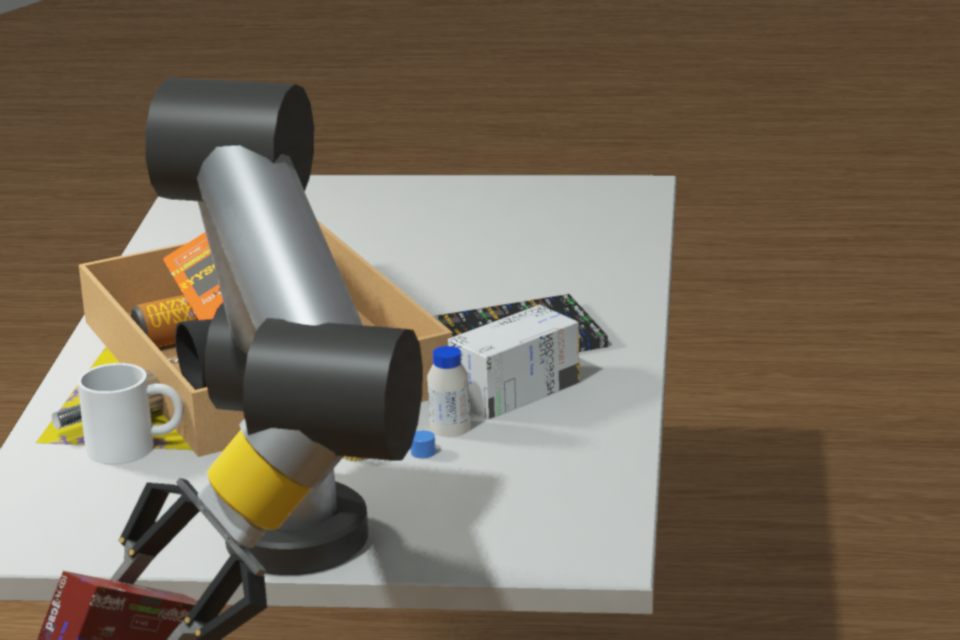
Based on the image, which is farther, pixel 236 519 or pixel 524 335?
pixel 524 335

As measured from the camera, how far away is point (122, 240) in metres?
4.70

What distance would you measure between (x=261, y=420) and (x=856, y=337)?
2500 millimetres

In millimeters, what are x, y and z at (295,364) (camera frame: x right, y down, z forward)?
(-144, 35, 1779)

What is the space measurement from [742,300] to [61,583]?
104.39 inches

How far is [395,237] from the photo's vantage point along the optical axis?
9.667ft

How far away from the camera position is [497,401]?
8.071ft

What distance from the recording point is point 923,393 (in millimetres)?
3921

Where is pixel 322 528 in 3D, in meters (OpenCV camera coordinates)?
(-0.151, 0.200, 2.184)

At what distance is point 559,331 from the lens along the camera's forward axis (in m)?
2.49

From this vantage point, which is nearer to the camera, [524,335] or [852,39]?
[524,335]

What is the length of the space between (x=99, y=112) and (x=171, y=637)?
375.6 cm

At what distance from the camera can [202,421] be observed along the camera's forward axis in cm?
239.1

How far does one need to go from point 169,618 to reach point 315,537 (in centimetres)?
31.3

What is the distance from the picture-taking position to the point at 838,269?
174.23 inches

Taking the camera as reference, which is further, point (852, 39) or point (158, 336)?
point (852, 39)

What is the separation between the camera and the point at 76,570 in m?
2.20
